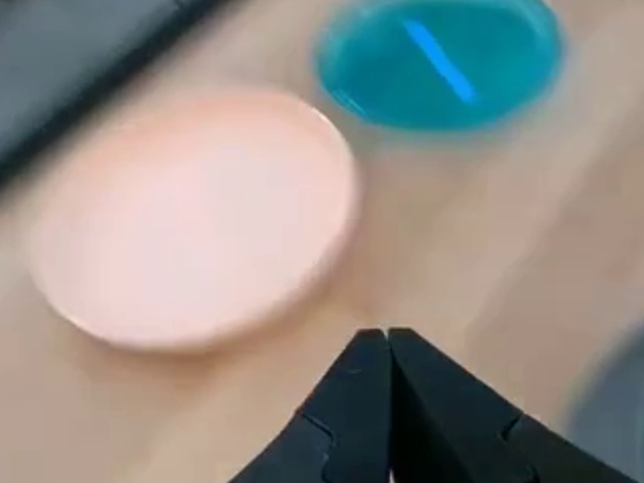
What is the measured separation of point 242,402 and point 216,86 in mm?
237

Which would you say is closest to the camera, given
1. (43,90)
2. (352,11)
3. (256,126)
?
(256,126)

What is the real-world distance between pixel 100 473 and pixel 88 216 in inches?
6.46

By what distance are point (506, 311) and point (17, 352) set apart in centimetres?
25.6

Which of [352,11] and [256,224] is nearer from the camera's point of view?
[256,224]

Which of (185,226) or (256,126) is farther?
(256,126)

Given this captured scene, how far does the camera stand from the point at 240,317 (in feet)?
1.10

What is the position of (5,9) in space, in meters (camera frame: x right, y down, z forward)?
(-1.106, -0.810, 2.286)

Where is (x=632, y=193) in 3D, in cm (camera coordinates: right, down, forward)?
(16.5, -2.5, 35.0)

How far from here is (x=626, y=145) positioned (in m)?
0.37

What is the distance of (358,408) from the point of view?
0.07 metres

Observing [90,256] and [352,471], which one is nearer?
[352,471]

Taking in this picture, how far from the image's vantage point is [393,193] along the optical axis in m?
0.38

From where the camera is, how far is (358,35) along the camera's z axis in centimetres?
46.1

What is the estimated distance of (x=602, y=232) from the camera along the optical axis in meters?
0.34

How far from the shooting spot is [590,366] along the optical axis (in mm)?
295

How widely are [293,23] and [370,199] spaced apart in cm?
18.5

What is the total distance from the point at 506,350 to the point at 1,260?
293mm

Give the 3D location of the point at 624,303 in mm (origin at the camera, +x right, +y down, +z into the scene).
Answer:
(143, 30, 312)

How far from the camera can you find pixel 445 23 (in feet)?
1.50

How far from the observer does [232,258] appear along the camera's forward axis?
36.5 centimetres

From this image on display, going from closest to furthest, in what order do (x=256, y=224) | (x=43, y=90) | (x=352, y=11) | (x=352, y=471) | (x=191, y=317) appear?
(x=352, y=471) → (x=191, y=317) → (x=256, y=224) → (x=352, y=11) → (x=43, y=90)

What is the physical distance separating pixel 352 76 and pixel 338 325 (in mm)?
188
